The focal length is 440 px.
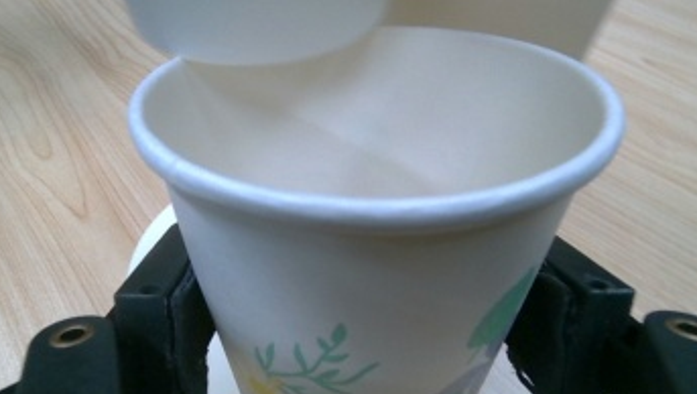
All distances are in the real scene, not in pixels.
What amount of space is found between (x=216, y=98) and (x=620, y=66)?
0.853 feet

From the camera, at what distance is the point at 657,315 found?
0.068 meters

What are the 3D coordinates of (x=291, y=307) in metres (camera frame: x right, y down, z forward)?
(-0.007, 0.013, 0.052)

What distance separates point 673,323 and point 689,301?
12.8cm

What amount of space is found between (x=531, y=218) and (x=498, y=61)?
0.044m

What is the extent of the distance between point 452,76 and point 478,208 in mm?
53

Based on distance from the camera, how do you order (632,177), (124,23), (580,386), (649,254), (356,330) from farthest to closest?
(124,23) → (632,177) → (649,254) → (580,386) → (356,330)

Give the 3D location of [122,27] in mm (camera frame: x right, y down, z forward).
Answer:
(-152, -114, 288)

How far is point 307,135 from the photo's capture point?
96 mm

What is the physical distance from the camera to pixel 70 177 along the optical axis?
200 mm

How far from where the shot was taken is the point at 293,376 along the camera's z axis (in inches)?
2.45

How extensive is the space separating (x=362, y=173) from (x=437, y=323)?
52 millimetres

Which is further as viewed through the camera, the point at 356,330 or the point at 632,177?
the point at 632,177

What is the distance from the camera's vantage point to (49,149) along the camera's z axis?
0.212m

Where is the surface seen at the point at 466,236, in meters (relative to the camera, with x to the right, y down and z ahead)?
(0.012, 0.004, 0.045)

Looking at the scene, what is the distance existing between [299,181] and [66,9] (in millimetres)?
310

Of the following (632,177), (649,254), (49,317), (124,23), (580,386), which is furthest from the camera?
(124,23)

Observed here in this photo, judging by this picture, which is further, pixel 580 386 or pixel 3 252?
pixel 3 252

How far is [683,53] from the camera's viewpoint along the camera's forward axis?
271 mm

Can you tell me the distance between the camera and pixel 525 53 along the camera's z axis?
0.078m

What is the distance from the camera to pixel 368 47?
92 millimetres

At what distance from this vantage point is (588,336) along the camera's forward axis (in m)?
0.071

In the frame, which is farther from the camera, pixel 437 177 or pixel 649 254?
pixel 649 254
